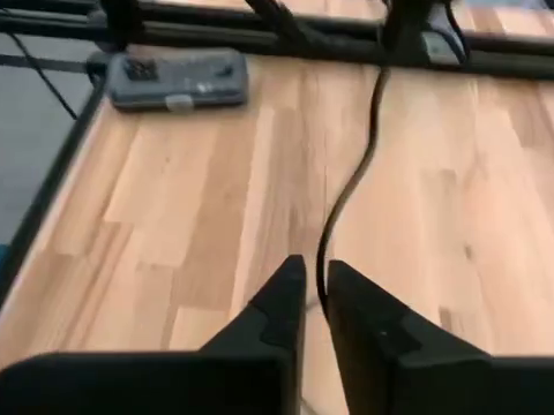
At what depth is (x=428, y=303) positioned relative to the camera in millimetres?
321

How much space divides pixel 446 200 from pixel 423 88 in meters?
0.17

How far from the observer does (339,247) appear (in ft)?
1.14

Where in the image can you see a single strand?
[359,168]

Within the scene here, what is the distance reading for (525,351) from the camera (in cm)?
30.3

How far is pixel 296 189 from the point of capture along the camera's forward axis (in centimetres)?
38.0

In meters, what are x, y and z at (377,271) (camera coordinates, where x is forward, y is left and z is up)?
(0.336, -0.091, -0.058)

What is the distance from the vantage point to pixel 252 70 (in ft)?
1.56

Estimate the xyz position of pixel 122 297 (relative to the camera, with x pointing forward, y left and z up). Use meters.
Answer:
(0.312, 0.128, -0.076)

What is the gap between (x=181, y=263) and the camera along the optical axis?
1.087 ft

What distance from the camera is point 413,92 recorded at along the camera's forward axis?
470 millimetres

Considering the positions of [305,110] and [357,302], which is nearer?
[357,302]

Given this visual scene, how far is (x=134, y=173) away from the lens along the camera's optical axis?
382mm

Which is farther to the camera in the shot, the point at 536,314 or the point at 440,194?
the point at 440,194

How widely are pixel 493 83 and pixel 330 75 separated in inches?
8.56

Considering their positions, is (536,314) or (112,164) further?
(112,164)

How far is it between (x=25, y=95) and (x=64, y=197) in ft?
4.63

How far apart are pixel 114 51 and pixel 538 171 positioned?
53.1cm
